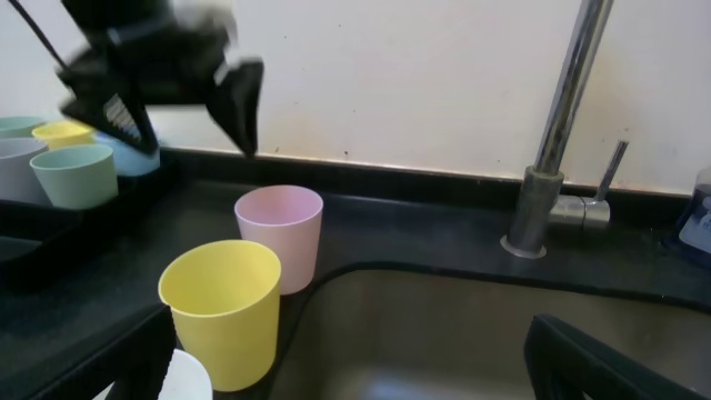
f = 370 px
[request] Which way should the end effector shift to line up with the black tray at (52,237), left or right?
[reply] left
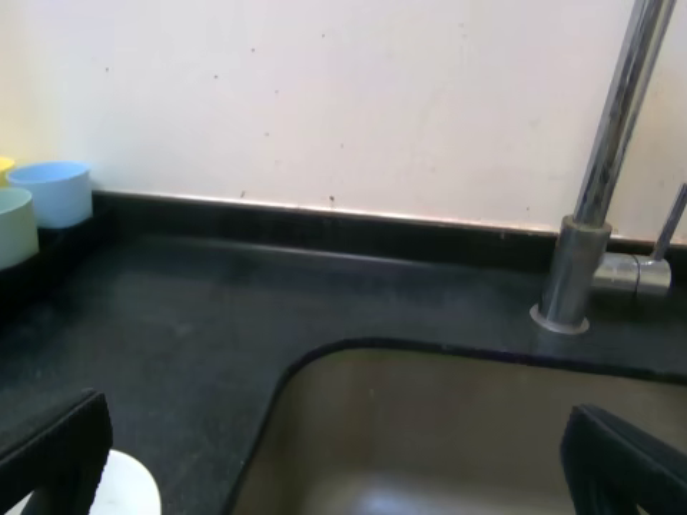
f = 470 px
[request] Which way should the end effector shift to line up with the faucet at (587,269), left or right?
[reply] right
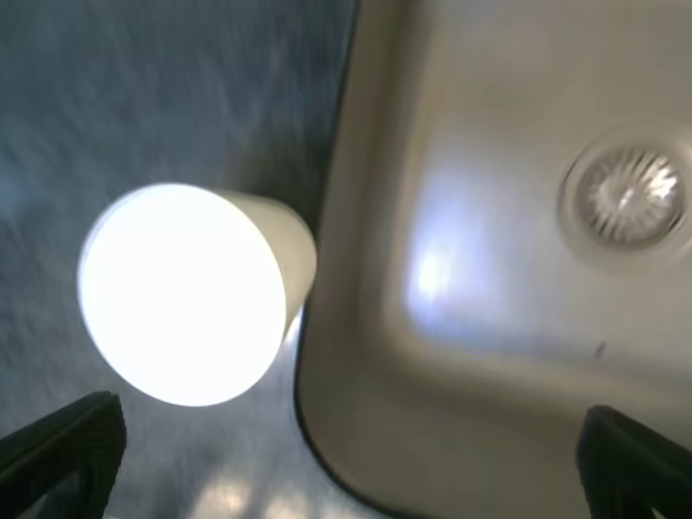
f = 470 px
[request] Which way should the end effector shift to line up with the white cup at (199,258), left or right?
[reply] left
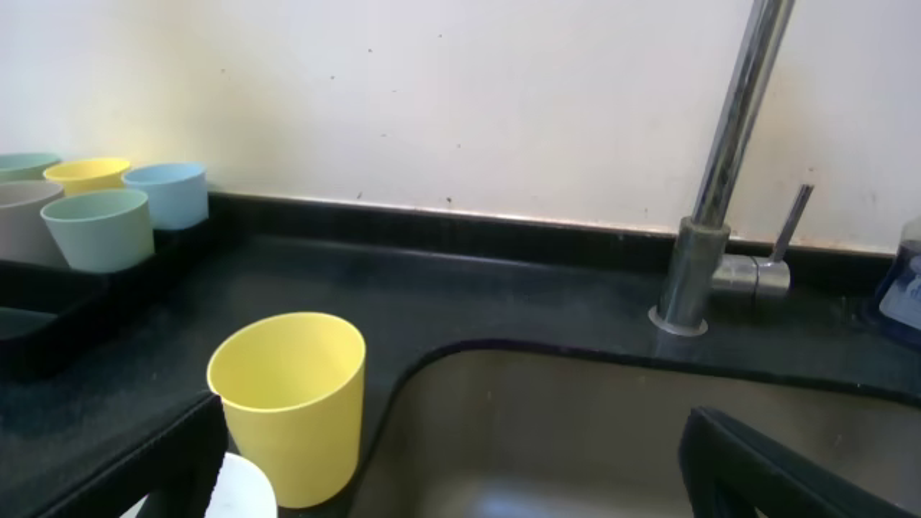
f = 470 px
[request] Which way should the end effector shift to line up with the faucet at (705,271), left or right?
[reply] right
